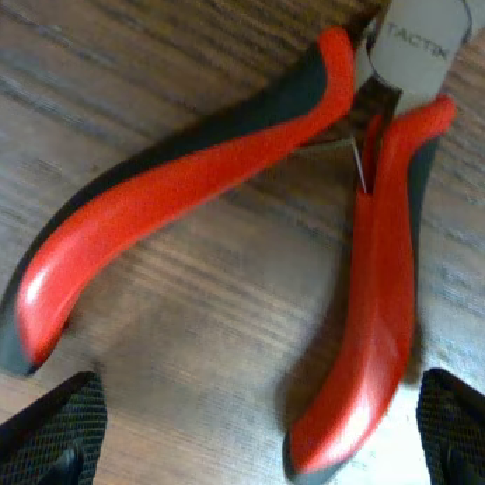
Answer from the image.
to point at the small pliers how must the gripper move in left right and up down
Left 1 centimetre, up 5 centimetres
